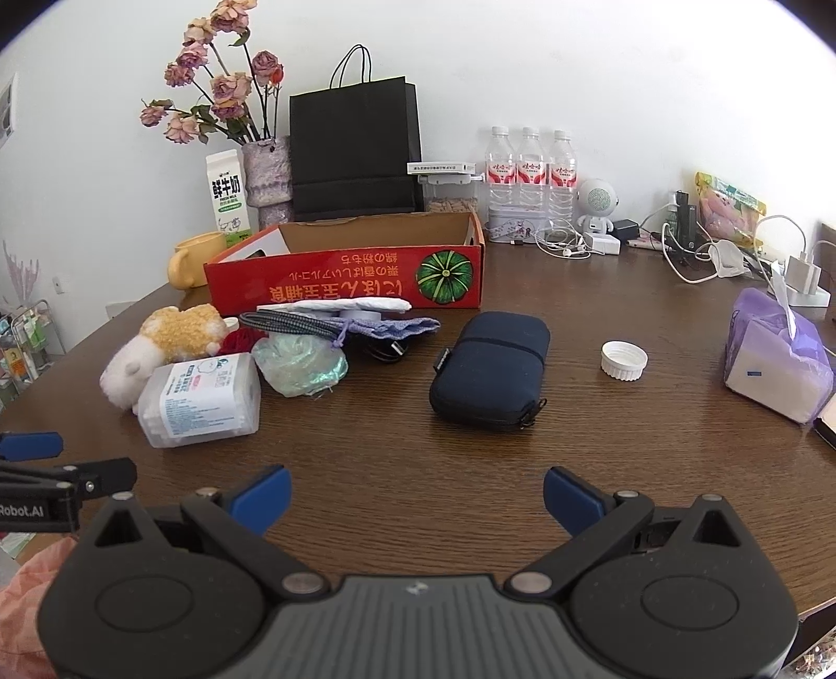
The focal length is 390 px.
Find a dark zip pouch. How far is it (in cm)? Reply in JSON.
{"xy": [489, 380], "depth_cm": 25.0}
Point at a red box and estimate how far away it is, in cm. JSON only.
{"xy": [419, 258], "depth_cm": 38.3}
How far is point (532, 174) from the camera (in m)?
0.66
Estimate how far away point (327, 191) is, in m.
0.70
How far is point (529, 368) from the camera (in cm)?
26.2
